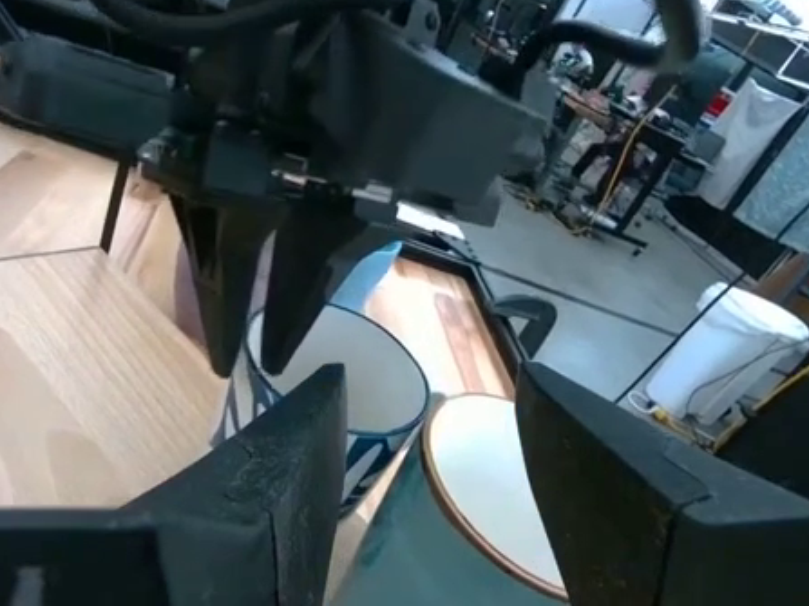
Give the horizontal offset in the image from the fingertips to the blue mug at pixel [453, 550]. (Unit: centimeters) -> right by 1.4
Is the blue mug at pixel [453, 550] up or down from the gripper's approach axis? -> down
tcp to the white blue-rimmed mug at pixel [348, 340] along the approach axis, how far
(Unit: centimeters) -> 15.6
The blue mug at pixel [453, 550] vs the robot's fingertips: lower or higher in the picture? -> Lower.
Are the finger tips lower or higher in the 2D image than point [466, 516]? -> Higher.
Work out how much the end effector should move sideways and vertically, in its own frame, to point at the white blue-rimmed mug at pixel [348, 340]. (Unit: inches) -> left by 1.1; down by 2.7
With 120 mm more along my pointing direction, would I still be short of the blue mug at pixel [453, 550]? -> No.
